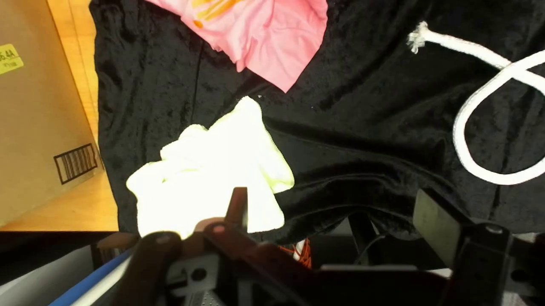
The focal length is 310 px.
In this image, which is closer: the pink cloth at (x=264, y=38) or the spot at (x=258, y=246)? spot at (x=258, y=246)
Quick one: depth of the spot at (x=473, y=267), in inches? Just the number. 3.5
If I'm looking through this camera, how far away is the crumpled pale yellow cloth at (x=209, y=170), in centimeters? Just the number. 43.9
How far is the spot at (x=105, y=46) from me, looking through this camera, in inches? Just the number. 17.2
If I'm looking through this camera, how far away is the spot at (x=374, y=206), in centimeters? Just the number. 42.9
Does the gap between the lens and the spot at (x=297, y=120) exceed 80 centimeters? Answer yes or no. no
